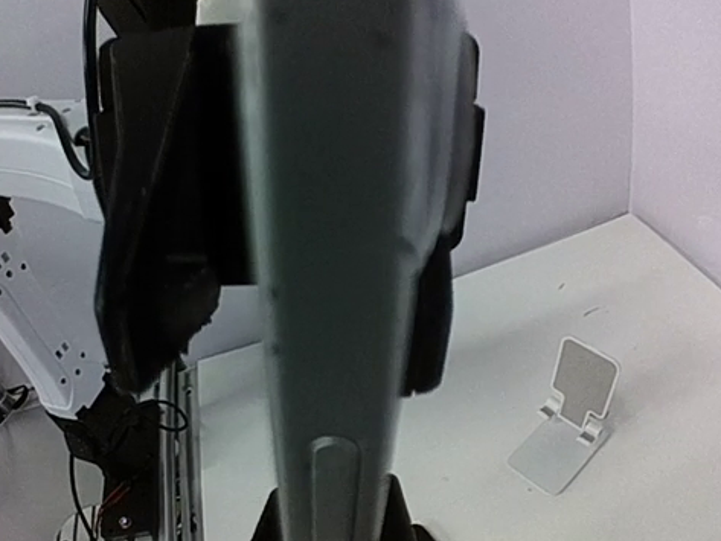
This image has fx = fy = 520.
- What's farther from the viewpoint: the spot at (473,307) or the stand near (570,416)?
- The spot at (473,307).
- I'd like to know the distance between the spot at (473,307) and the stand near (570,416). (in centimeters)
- 24.2 centimeters.
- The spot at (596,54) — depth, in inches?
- 25.5 inches.
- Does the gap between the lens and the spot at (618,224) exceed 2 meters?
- No.
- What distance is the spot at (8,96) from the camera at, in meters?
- 0.486 meters.
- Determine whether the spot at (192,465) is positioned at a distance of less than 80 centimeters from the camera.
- Yes.
